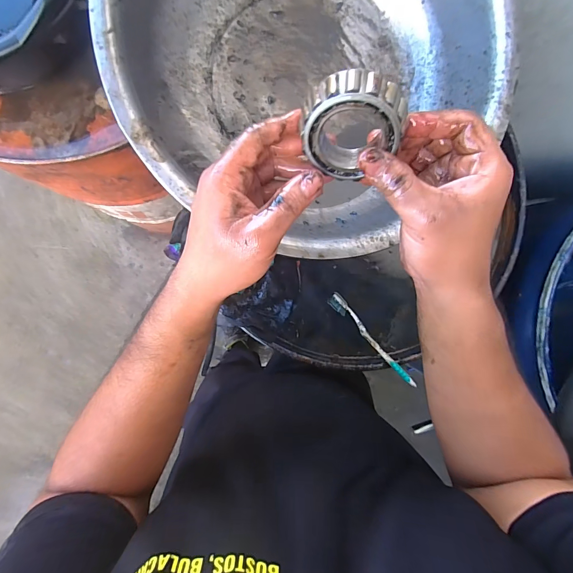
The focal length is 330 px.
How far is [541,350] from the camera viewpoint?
56.0 centimetres

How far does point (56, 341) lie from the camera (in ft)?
4.364

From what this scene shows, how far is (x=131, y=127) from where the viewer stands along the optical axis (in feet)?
1.135

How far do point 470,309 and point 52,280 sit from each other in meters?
1.511

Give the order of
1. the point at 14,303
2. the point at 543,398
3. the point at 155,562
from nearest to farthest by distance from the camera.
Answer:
the point at 155,562 → the point at 543,398 → the point at 14,303

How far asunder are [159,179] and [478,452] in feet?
1.342

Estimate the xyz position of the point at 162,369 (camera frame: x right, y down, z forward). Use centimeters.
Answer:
(-9.8, 6.4, 26.5)

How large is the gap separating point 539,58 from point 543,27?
0.057 m

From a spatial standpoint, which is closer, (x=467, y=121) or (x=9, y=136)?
(x=467, y=121)

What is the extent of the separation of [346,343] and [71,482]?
38.6 centimetres

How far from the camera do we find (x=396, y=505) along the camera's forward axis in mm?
247

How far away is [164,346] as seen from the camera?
10.09 inches

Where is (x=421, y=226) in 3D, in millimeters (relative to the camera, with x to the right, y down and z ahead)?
(87, -39, 217)

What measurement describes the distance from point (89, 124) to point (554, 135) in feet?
2.899

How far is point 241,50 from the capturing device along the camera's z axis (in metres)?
0.488

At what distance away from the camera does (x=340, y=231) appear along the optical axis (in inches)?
18.19

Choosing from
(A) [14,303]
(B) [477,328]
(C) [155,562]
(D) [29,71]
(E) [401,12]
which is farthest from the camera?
(A) [14,303]

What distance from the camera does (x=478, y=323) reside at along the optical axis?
254mm

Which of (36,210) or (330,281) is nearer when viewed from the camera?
(330,281)

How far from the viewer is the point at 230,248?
221 millimetres

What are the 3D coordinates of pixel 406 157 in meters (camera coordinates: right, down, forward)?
(0.092, -0.099, 0.250)

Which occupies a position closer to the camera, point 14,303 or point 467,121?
point 467,121

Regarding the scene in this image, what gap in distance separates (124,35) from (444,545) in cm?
53.7
